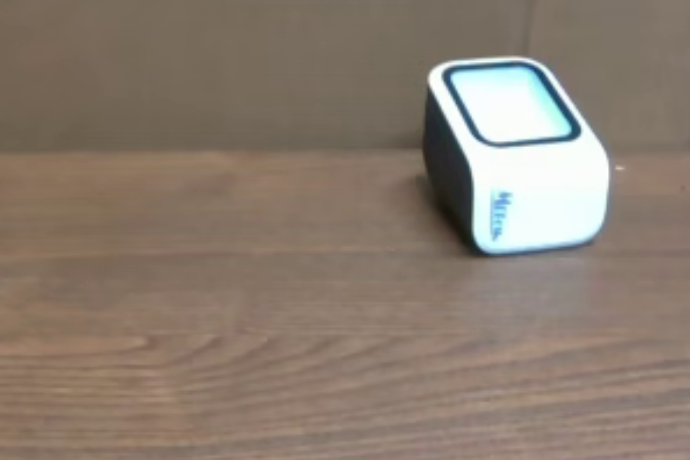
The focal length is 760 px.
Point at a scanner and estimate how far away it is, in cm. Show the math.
Pixel: (514, 156)
Edges: (423, 156), (607, 156)
Size in pixels = 607 − 423 = 184 px
True size ≈ 11.6 cm
Depth = focal length × true size / size in pixels = 760 × 11.6 / 184 = 47.9 cm
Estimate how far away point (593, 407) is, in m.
0.351
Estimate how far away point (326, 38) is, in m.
0.589
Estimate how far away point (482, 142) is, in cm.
45.6
